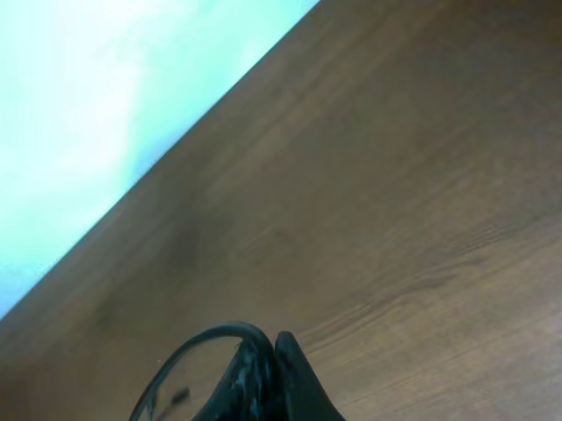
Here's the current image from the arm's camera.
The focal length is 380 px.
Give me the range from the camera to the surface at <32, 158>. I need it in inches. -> 22.0 inches
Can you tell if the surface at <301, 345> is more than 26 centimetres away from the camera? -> yes
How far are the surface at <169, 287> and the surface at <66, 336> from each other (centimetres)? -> 31.2 centimetres
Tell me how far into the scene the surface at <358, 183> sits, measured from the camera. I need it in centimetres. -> 49.4 centimetres
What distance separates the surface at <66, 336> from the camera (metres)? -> 0.769 metres
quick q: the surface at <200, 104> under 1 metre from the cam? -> yes
